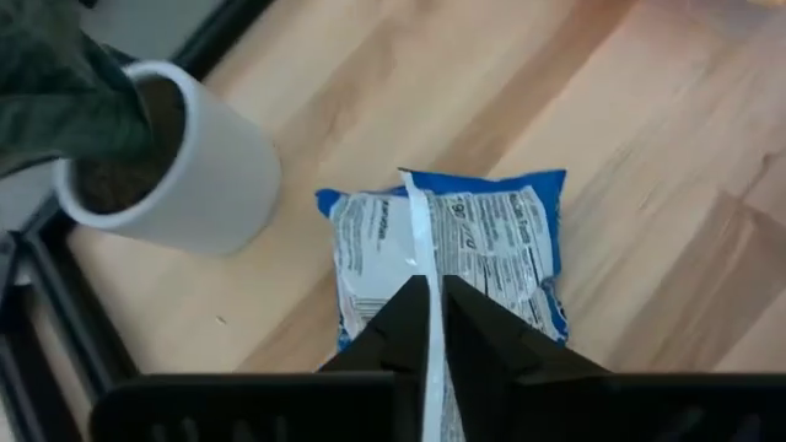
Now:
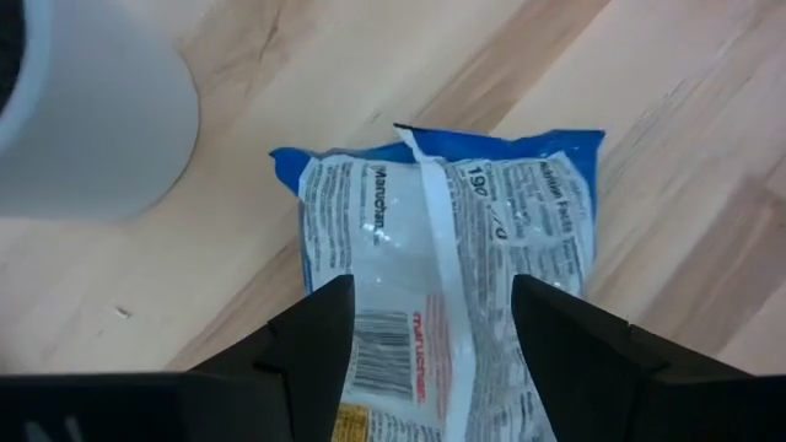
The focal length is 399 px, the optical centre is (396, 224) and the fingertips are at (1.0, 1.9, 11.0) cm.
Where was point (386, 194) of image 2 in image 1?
[388, 217]
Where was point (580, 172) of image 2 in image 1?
[540, 199]
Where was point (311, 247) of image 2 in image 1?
[336, 256]
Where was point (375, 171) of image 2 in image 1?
[382, 201]
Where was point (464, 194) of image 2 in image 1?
[443, 215]
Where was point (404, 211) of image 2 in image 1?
[400, 229]
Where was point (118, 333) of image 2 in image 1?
[217, 335]
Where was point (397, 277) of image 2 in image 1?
[391, 275]
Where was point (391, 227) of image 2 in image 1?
[389, 239]
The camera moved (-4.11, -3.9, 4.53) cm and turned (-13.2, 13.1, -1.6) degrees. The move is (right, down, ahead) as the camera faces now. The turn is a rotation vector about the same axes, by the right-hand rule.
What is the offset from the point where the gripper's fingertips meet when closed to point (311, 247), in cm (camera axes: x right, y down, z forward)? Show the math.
In image 1: (336, 256)
Lens distortion: small
With the camera's turn undone = (336, 256) rotated by (13.2, -13.1, 1.6) degrees = (237, 159)
Shift in y = 159 - 247 = -88 px
Pixels from centre = 159 - 224 = -65 px
Depth = (focal length * move down - pixels from centre * move ahead) / shift = (399 * (-3.9) - (-65) * 4.53) / (-88) = (-1556.1 - (-294.45)) / (-88) = -1261.65 / (-88) = 14.3 cm
Right of the camera = (x - centre x) * depth / focal length = (311 - 396) * 14.3 / 399 = -3.0 cm
Down from the camera = (y - centre y) * depth / focal length = (247 - 224) * 14.3 / 399 = 0.8 cm
Offset = (right, down, depth) - fingertips = (-3.0, 0.8, 14.3) - (1.0, 1.9, 11.0) = (-4.0, -1.1, 3.3) cm
Is that point where the fingertips would close? no
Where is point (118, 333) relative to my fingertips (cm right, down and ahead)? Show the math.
In image 1: (217, 335)
Lens distortion: small
With the camera's turn undone = (217, 335) rotated by (13.2, -13.1, 1.6) degrees = (100, 242)
Shift in y = 242 - 333 = -91 px
Pixels from centre = 242 - 224 = 18 px
Depth = (focal length * move down - pixels from centre * move ahead) / shift = (399 * (-3.9) - 18 * 4.53) / (-91) = (-1556.1 - 81.54) / (-91) = -1637.64 / (-91) = 18.0 cm
Right of the camera ≈ -12.8 cm
Down from the camera ≈ 5.0 cm
Offset = (right, down, depth) - fingertips = (-12.8, 5.0, 18.0) - (1.0, 1.9, 11.0) = (-13.8, 3.1, 7.0) cm
Is that point where the fingertips would close? no
